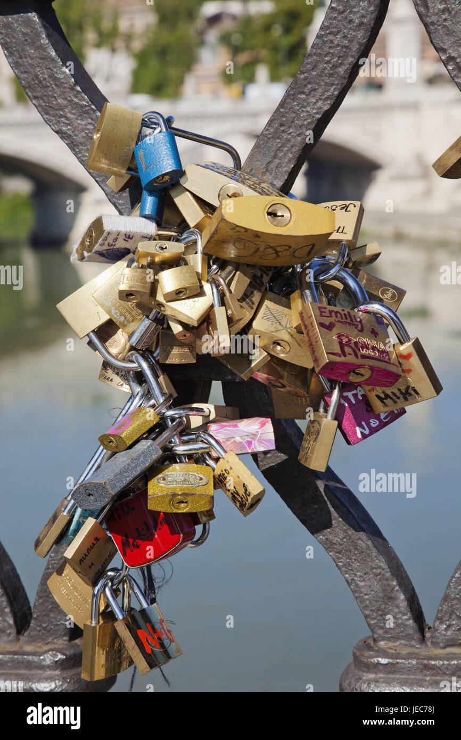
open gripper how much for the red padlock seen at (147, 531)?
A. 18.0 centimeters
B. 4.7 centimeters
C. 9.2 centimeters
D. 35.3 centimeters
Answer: B
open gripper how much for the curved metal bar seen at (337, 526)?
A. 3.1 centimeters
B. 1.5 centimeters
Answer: A
